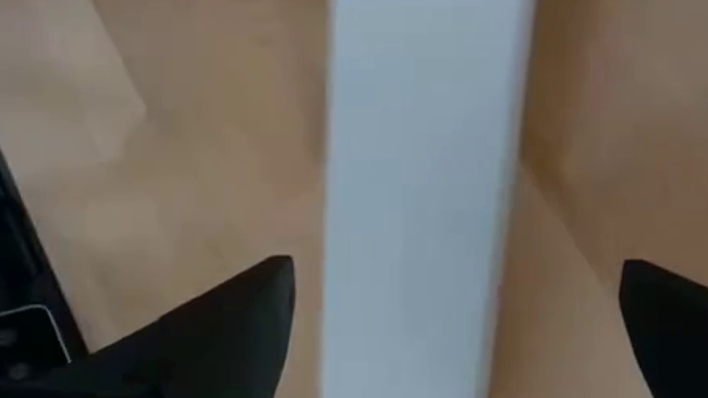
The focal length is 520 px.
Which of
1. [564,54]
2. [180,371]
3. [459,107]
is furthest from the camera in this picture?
[564,54]

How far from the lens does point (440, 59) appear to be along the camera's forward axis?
0.12 m

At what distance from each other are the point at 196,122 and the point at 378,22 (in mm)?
130

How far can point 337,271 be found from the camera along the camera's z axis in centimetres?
14.7

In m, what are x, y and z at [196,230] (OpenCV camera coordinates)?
(-0.070, 0.014, 0.240)

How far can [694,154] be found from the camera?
0.423ft

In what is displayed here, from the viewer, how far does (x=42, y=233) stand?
313 mm

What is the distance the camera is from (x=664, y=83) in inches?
5.18

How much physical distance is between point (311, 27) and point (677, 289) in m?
0.15

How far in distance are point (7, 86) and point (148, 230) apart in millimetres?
144

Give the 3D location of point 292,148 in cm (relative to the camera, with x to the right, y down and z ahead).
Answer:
(-2.3, -2.0, 20.5)

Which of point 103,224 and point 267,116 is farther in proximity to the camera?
point 103,224

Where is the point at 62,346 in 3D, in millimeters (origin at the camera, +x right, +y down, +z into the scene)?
(-149, 76, 280)

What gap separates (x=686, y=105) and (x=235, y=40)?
167mm

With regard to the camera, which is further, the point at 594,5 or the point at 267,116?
the point at 267,116

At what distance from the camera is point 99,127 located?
0.27 metres

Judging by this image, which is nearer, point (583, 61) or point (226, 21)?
point (583, 61)

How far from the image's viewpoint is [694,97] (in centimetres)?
12.8

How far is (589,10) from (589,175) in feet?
0.15

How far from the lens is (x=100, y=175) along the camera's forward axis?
27.6 centimetres

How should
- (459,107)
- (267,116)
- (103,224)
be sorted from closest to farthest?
(459,107), (267,116), (103,224)

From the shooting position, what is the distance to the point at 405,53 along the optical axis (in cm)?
12.7

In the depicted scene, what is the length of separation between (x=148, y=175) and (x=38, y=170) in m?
0.10
